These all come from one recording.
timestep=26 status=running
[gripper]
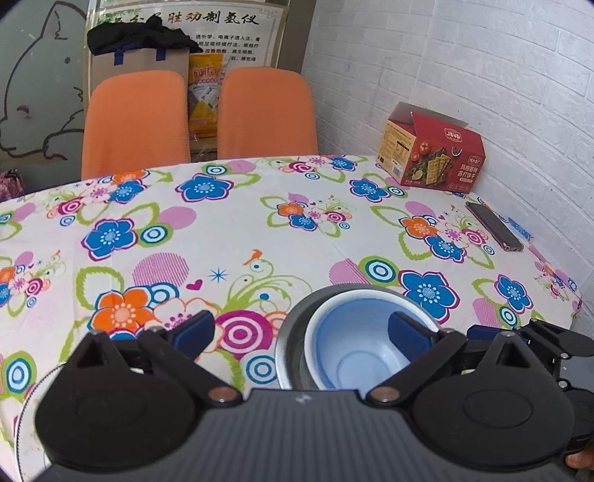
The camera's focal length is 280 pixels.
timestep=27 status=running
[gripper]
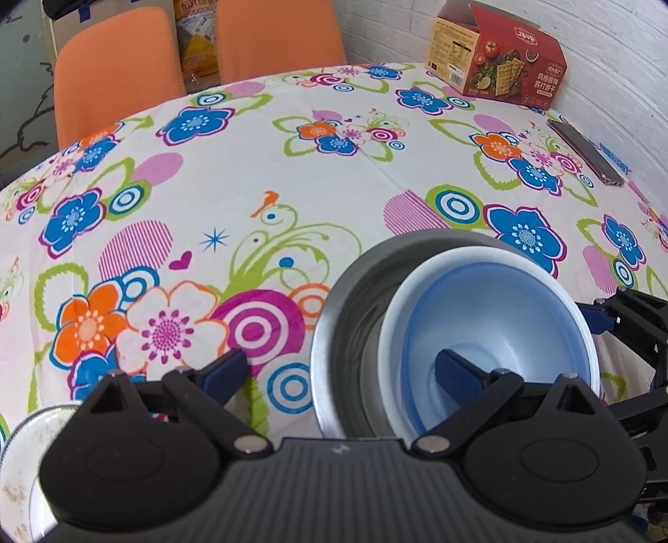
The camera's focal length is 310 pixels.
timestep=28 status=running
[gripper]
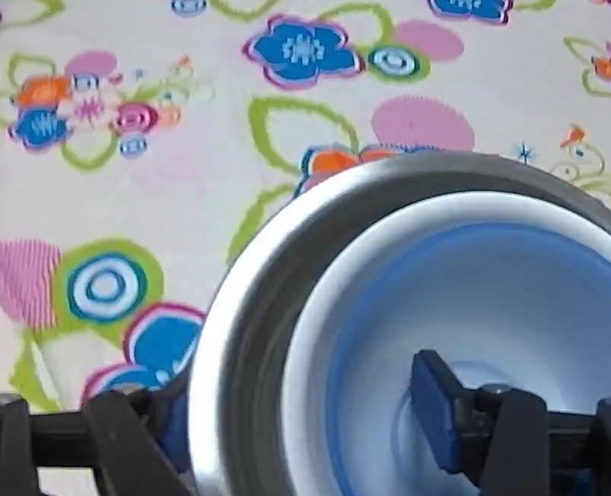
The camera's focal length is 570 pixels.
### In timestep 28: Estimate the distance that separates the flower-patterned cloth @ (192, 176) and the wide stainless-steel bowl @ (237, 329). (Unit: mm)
About 182 millimetres, straight-line.

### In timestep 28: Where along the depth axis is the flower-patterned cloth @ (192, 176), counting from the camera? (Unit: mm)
It's about 286 millimetres away.

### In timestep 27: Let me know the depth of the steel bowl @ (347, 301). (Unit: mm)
Depth: 124 millimetres.

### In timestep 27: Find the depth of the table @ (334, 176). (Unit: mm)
I'd estimate 239 millimetres.

